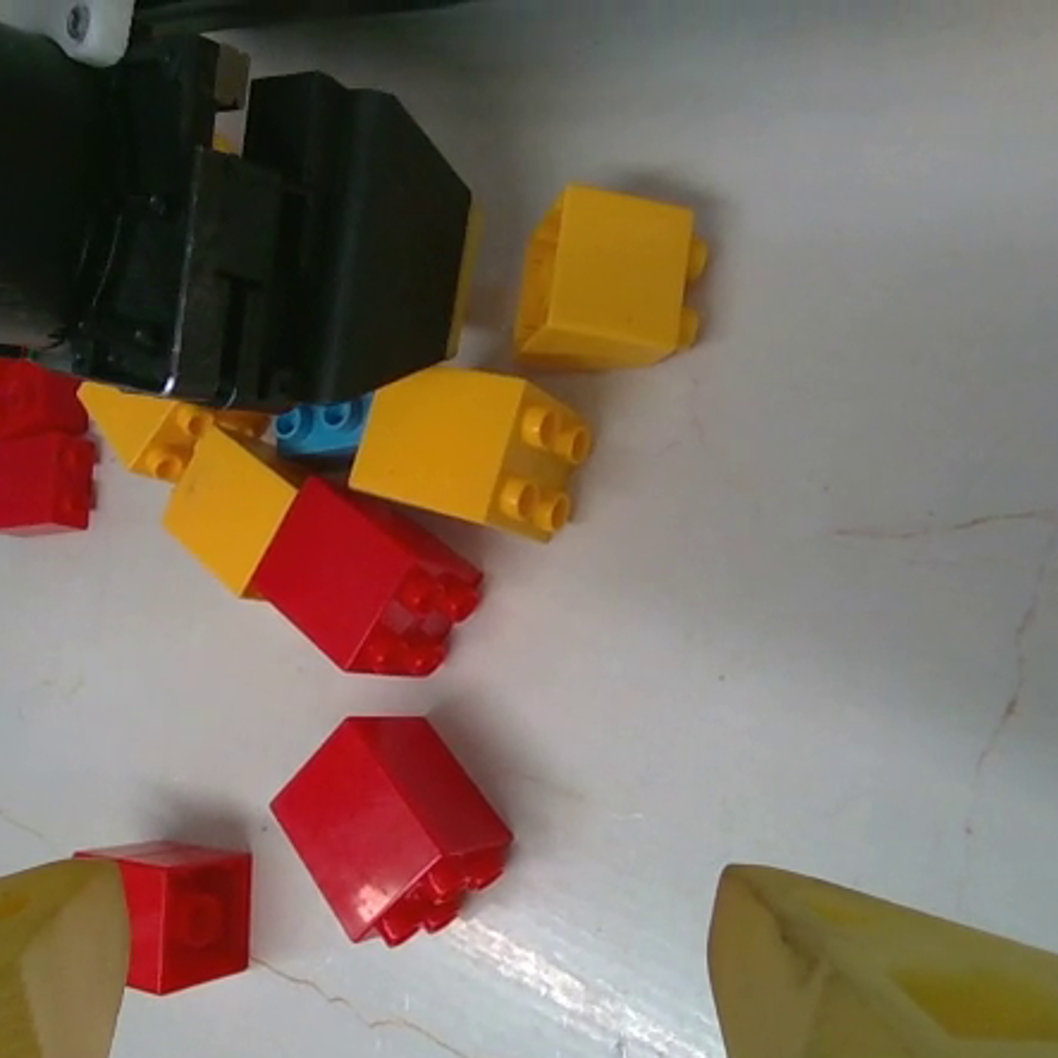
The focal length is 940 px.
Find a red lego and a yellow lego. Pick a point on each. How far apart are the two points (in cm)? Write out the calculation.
Red lego: at (392, 829), depth ≈ 20.0 cm
Yellow lego: at (614, 261), depth ≈ 19.6 cm
Offset across the image ≈ 12.9 cm
Depth offset = 20.0 - 19.6 = 0.4 cm
Straight-line distance = √(offset across the image² + depth offset²) = √(12.9² + 0.4²) = 12.9 cm
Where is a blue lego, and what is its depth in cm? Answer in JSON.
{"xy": [311, 431], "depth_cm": 24.2}
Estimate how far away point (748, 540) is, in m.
0.197
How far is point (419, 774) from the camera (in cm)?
21.1
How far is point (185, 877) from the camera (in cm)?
24.1
